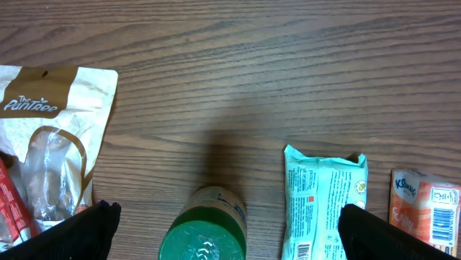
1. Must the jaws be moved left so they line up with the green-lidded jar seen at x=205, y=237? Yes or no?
yes
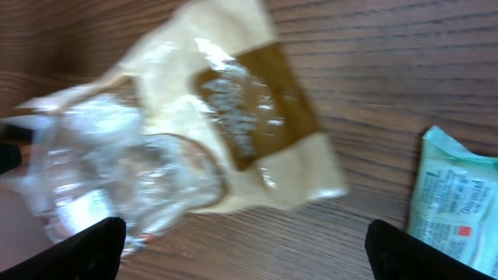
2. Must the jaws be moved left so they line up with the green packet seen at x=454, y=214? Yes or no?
no
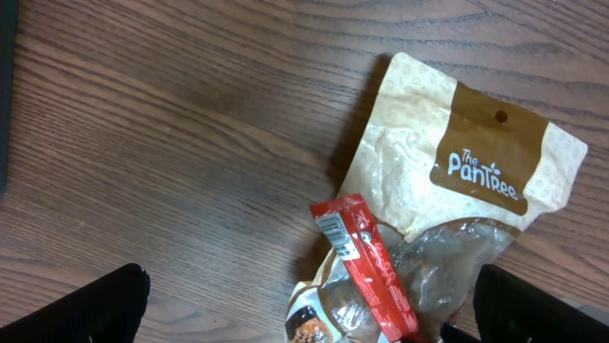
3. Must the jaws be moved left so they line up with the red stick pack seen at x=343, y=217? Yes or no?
no
